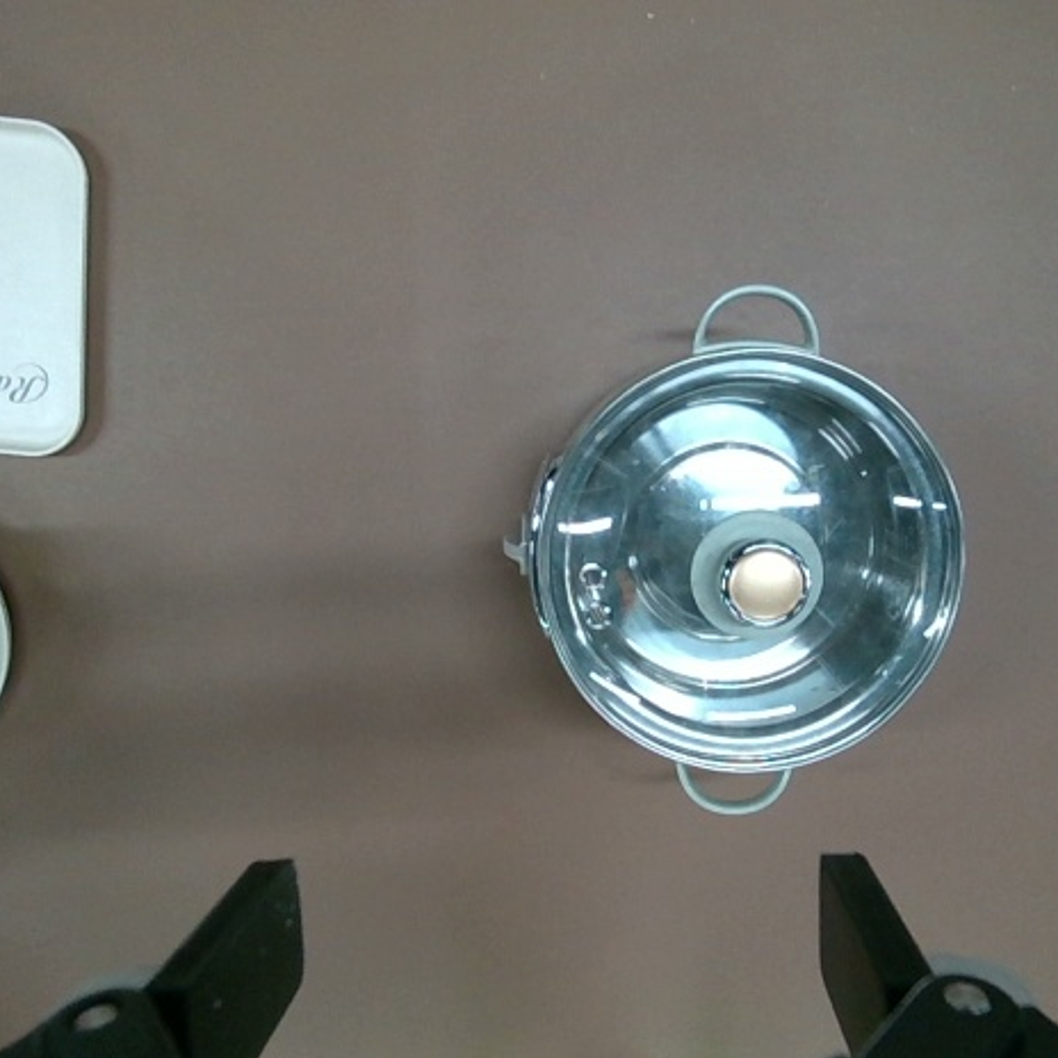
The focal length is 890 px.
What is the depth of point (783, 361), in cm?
49.4
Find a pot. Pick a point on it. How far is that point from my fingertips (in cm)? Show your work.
Where the fingertips would meet: pixel (561, 872), depth ≈ 16.4 cm
Pot: pixel (751, 582), depth ≈ 45.1 cm
Ahead = object depth − fingertip depth = 45.1 − 16.4 = 28.7 cm
Right of the fingertips ≈ 7.8 cm
Down from the fingertips ≈ -4.4 cm
Total distance = √(ahead² + right² + down²) = √(28.7² + 7.8² + (-4.4)²) = 30.1 cm
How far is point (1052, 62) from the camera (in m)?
0.58
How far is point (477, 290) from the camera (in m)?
0.60
